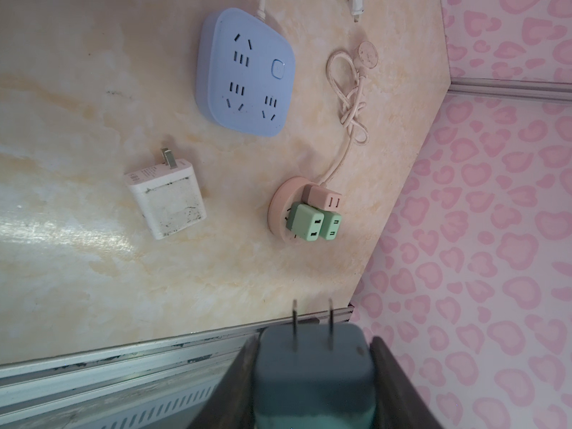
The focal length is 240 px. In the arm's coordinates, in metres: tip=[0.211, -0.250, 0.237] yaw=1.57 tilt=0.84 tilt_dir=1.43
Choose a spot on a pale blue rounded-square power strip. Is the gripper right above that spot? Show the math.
Pale blue rounded-square power strip: at (243, 67)
Going straight down, the gripper lands at: (145, 189)
Offset right in the image: about 0.113 m
Offset up in the image: about 0.081 m
Image right, in the arm's axes = (cos(yaw), sin(yaw)) = (cos(1.57), sin(1.57)) = (0.001, 1.000)
Image up, in the arm's axes = (-sin(yaw), cos(yaw)) = (-1.000, 0.001)
Move = offset right * image right + offset up * image up = 0.113 * (0.001, 1.000) + 0.081 * (-1.000, 0.001) = (-0.081, 0.113) m
New position = tip + move = (0.211, -0.250) + (-0.081, 0.113) = (0.130, -0.137) m
Distance to move = sqrt((-0.081)^2 + 0.113^2) = 0.139 m
Lined up (within 0.02 m)? 0.139 >= 0.02, so no
